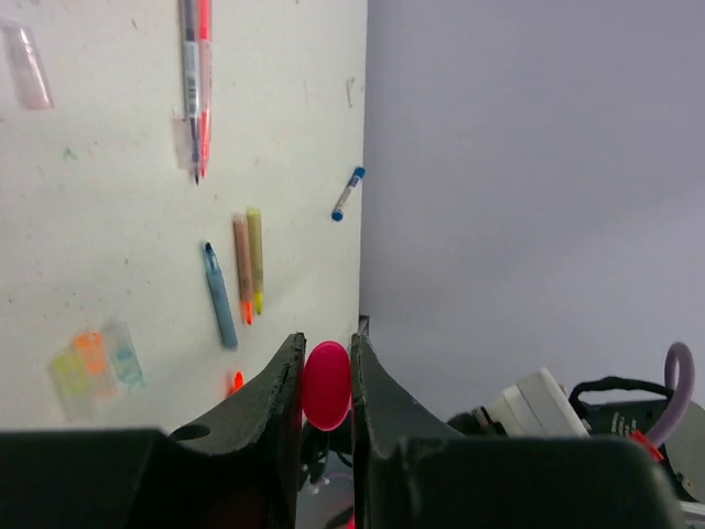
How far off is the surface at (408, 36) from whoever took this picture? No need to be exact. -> Maybe 73 centimeters.
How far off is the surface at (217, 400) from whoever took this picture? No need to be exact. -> Maybe 38 centimeters.
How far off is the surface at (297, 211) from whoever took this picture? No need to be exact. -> Maybe 50 centimeters.
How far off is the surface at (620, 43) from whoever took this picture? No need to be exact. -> Maybe 65 centimeters.
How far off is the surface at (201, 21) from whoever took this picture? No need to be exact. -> Maybe 29 centimeters.
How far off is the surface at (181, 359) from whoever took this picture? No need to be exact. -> Maybe 32 centimeters.
